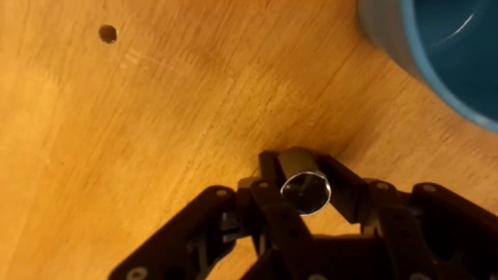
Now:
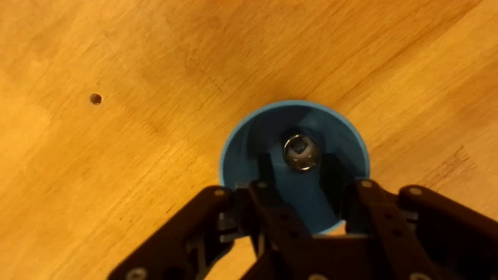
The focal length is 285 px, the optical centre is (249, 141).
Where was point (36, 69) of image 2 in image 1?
[15, 11]
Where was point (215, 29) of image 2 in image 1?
out of view
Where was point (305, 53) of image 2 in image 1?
out of view
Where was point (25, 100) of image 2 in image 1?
[17, 64]
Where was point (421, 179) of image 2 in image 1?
out of view
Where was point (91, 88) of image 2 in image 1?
[97, 18]
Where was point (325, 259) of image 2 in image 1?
on the gripper
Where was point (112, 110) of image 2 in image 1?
[136, 45]
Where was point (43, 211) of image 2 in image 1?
[88, 213]
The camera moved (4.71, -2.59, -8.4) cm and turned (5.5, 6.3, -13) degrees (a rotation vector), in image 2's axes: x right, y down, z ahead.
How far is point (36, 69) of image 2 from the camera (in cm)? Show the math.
Match in image 1: (15, 11)
Lens distortion: small
With the camera's turn undone = (15, 11) rotated by (-5.5, -6.3, 13) degrees = (7, -22)
Parallax in y = -22 - 69 = -91 px
Pixels from centre = -22 - 141 = -163 px
Depth = (focal length * move down - pixels from centre * move ahead) / parallax = (285 * (-2.59) - (-163) * (-8.4)) / (-91) = (-738.15 - 1369.2) / (-91) = -2107.35 / (-91) = 23.2 cm
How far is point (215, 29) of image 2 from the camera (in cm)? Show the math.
Match in image 1: out of view, so can't triangulate
Estimated depth ~ 21.3 cm
